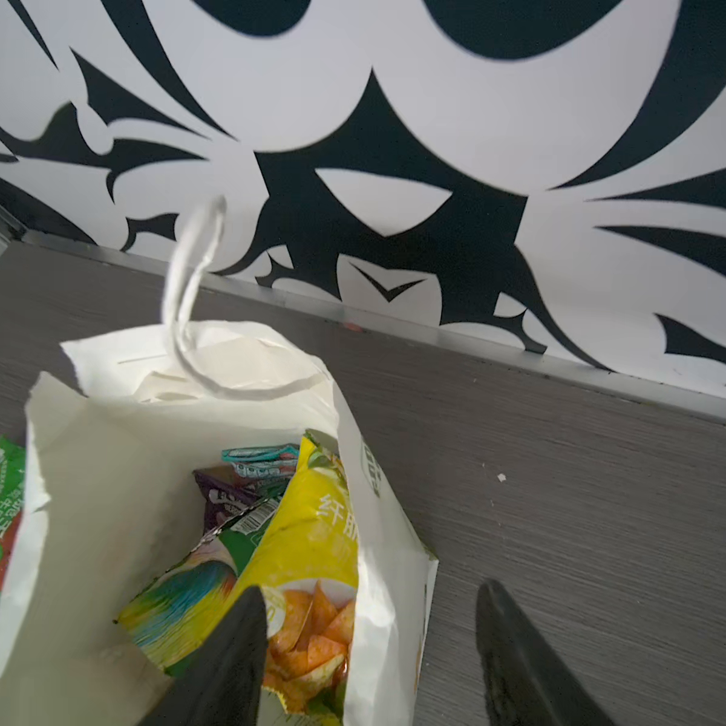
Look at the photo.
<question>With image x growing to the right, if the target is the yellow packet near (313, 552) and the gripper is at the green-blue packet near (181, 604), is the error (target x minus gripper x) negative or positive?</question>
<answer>Positive</answer>
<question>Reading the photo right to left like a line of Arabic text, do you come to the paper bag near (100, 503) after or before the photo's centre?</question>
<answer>After</answer>
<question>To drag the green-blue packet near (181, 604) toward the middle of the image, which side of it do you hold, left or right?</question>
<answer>Right</answer>
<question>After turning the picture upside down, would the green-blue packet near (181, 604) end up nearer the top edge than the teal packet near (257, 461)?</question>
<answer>Yes</answer>
